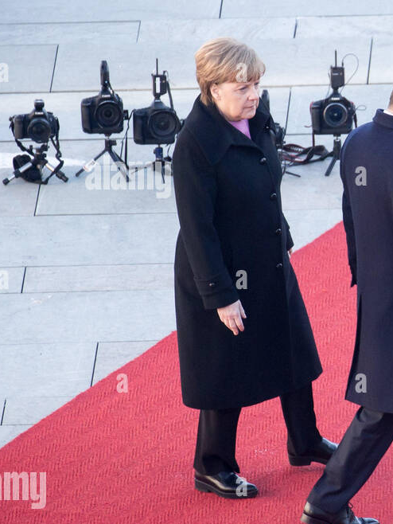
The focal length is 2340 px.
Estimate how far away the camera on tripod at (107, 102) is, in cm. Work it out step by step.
Endpoints: (103, 60), (103, 134)
True size ≈ 39.2 cm
Size in pixels = 134 - 60 = 74 px
Distance from the camera = focal length · true size / size in pixels = 2340 · 39.2 / 74 = 1239.6 cm
